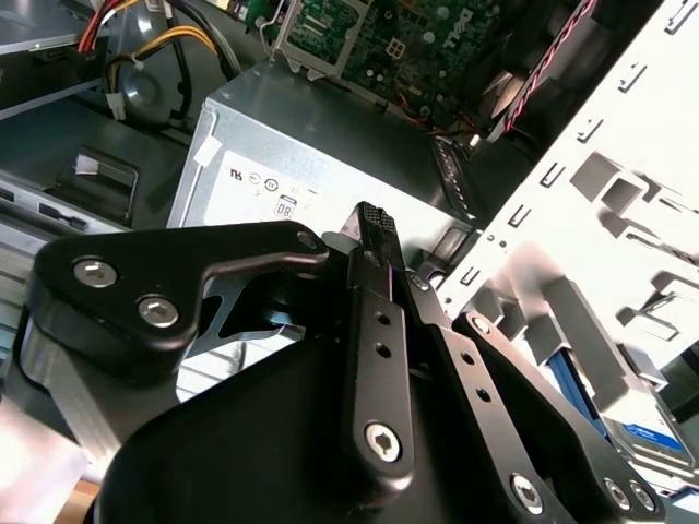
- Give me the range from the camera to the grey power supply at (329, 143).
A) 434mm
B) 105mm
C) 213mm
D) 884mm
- C
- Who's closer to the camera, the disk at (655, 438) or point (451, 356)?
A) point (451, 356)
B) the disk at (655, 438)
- A
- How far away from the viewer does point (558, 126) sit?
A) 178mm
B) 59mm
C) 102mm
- A
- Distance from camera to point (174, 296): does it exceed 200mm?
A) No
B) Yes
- A
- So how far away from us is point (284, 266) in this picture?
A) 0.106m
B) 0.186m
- A
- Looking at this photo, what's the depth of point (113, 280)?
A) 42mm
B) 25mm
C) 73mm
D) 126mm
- C
